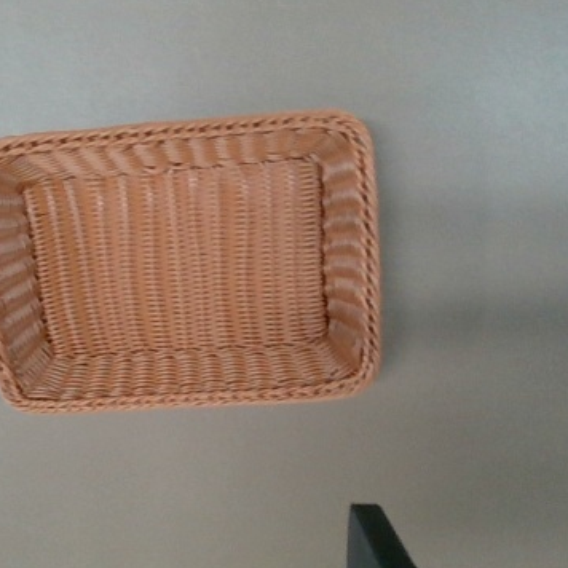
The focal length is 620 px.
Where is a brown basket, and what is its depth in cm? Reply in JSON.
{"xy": [169, 134], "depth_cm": 50.5}
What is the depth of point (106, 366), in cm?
59.8
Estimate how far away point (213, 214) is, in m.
0.570
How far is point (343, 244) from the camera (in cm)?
54.2
